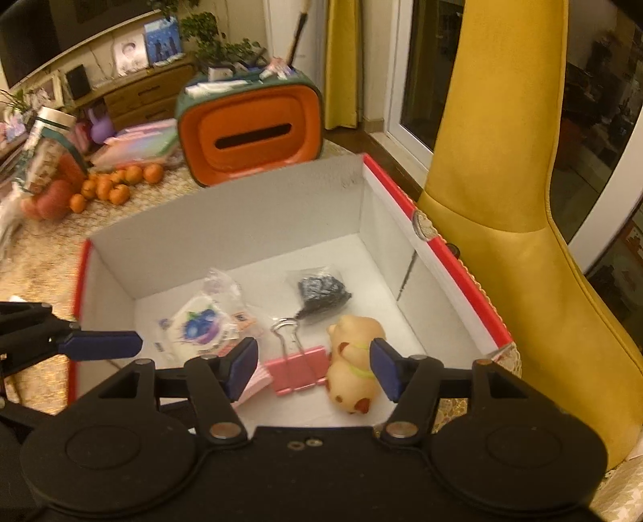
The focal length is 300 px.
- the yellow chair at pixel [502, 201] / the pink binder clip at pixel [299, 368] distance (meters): 0.295
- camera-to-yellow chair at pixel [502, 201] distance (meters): 0.300
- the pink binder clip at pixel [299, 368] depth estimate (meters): 0.233
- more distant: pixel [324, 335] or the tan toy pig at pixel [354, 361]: pixel [324, 335]
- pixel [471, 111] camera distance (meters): 0.276
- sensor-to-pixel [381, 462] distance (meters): 0.046
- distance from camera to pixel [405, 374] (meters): 0.095
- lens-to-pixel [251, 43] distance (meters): 1.196
